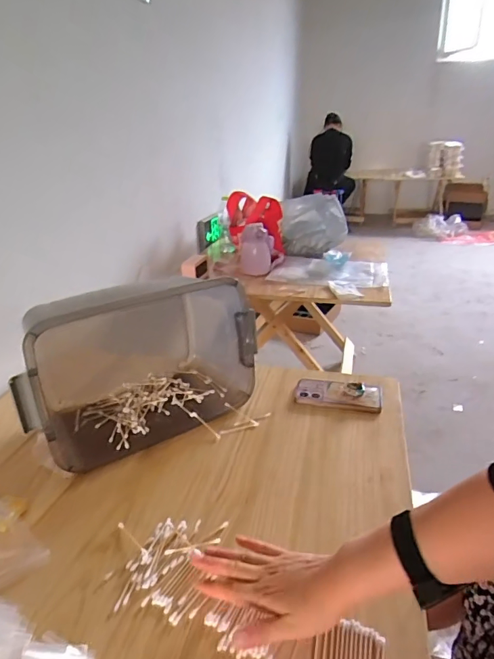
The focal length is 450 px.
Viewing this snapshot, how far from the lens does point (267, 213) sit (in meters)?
1.790

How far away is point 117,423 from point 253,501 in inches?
11.87

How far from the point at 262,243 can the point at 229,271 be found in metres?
0.177

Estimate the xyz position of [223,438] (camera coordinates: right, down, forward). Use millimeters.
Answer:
(-40, 189, 782)

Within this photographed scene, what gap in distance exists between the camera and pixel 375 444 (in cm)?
73.8

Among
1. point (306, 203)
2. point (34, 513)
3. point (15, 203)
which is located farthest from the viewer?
point (15, 203)

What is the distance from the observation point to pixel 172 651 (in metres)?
0.472

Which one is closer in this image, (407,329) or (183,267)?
(183,267)

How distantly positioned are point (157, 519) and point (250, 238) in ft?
3.920

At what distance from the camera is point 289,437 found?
77.7 centimetres

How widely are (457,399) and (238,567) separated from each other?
159.2 cm

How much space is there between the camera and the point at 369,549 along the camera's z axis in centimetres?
43.0

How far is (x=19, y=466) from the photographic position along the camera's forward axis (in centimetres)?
70.5

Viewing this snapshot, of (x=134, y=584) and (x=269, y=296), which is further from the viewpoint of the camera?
(x=269, y=296)

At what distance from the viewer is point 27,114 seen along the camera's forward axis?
5.849 ft

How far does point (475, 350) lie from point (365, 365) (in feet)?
2.027

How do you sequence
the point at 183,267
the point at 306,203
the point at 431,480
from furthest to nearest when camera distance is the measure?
the point at 306,203 > the point at 183,267 > the point at 431,480

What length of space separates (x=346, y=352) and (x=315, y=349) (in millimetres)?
163

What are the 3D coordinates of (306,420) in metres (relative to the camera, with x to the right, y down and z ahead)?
(0.108, 0.165, 0.815)

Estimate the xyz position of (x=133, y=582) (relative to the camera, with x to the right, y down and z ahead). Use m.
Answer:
(-0.134, 0.300, 0.540)

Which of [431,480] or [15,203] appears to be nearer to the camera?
[431,480]

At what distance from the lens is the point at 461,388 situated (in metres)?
1.910

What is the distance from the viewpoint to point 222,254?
204.2 centimetres
